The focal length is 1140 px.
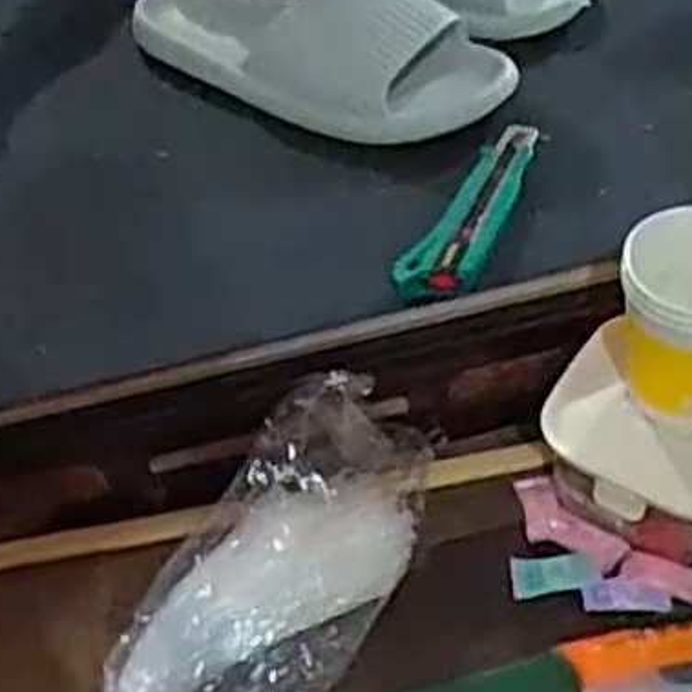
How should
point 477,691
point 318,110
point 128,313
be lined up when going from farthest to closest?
point 318,110 → point 128,313 → point 477,691

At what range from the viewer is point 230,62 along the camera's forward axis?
0.767m

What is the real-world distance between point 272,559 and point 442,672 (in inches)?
4.03

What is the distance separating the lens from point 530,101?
729mm

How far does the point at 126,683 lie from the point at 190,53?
1.409 ft

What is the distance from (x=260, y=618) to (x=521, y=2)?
46.9cm

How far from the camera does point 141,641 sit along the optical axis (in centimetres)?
55.3

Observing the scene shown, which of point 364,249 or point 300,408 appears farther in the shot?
point 364,249

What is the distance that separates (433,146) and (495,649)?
11.86 inches

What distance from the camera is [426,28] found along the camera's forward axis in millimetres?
721

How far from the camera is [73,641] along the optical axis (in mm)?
599

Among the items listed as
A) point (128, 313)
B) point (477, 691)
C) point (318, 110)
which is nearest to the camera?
point (477, 691)

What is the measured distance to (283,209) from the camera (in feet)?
2.206

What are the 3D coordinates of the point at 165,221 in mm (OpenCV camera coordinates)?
(-104, -71, 651)

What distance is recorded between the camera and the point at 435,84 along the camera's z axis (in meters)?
0.731

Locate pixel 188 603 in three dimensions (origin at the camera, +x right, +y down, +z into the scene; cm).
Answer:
(-7.6, 12.5, 56.0)

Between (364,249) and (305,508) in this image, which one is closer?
(305,508)

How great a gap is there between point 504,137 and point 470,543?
0.789 ft

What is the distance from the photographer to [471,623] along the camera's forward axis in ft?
1.943

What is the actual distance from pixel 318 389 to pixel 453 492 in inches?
4.68

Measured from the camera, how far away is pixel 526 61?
2.472ft

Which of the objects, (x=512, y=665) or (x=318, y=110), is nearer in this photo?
(x=512, y=665)

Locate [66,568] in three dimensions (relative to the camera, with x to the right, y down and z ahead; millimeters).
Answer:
(-155, 123, 637)
